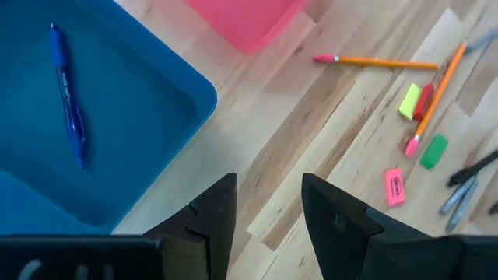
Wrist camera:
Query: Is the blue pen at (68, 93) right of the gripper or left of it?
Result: left
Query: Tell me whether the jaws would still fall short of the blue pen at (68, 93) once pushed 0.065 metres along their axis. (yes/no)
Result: yes
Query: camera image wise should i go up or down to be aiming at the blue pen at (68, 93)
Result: up
